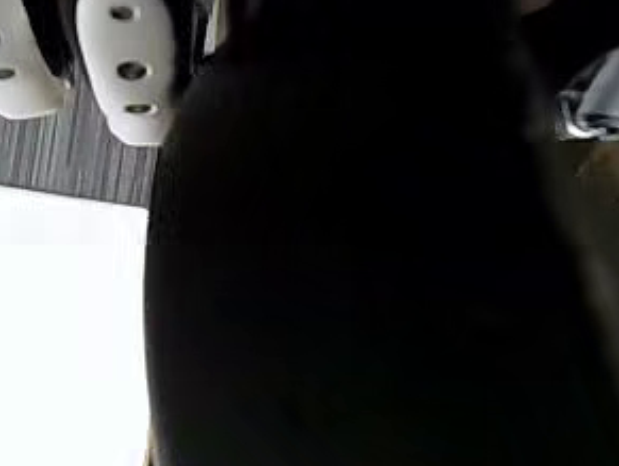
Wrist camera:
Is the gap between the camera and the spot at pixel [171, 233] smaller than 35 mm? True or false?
False.
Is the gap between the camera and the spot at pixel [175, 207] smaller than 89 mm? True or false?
True.
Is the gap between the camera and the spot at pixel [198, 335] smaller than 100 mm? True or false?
True.
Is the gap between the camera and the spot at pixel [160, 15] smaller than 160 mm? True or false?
True.
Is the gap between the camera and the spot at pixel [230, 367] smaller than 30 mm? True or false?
False.
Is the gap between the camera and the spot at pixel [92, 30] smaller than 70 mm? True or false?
False.
